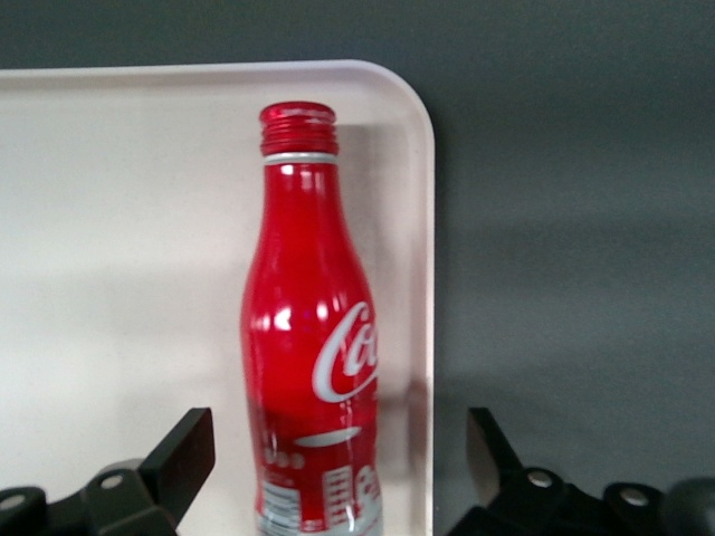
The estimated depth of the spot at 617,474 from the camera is 8 in.
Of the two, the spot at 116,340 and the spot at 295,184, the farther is the spot at 116,340.
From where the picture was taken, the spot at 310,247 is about 6 in away.
